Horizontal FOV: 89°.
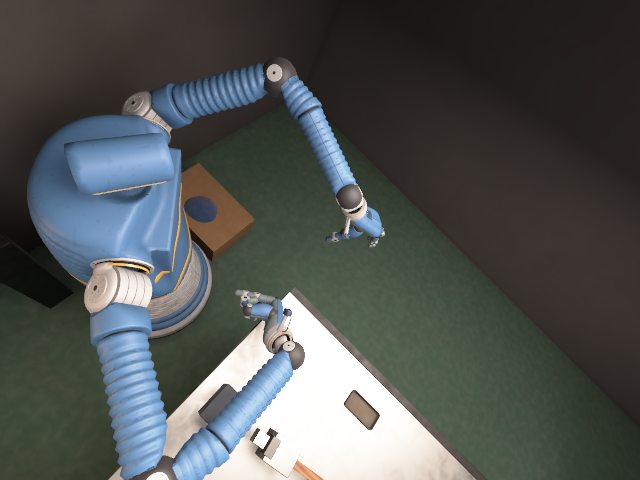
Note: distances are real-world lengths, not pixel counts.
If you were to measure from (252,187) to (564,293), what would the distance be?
242.5 centimetres

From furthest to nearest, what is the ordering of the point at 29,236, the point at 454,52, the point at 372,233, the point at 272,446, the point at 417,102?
the point at 417,102, the point at 454,52, the point at 29,236, the point at 372,233, the point at 272,446

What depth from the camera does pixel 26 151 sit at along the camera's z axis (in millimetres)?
1258

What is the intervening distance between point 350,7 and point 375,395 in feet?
7.49

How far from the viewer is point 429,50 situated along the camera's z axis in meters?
1.99

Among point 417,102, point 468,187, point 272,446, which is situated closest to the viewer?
point 272,446

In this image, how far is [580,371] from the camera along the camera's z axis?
2773 millimetres

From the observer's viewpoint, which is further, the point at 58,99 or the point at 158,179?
the point at 58,99

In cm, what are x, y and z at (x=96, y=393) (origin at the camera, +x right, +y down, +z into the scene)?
(-108.5, 74.5, 158.6)

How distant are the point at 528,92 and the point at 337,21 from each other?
131.1 centimetres

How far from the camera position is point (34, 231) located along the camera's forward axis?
162.5 cm

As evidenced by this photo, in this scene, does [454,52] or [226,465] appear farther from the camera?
[454,52]

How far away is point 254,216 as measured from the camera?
88.09 inches

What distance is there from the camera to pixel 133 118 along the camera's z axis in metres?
0.93

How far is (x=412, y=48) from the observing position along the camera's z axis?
2.04m

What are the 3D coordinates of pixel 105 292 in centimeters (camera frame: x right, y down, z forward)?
(-51.0, 12.5, 77.8)

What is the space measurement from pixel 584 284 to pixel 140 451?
9.033ft

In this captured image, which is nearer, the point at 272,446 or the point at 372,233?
the point at 272,446

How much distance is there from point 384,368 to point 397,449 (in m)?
0.95

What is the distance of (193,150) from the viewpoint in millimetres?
2192

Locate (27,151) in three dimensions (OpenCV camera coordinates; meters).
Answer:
(-1.129, -0.342, 1.261)

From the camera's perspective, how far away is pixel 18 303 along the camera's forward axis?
1.61 m

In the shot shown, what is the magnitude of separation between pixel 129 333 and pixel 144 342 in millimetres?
41
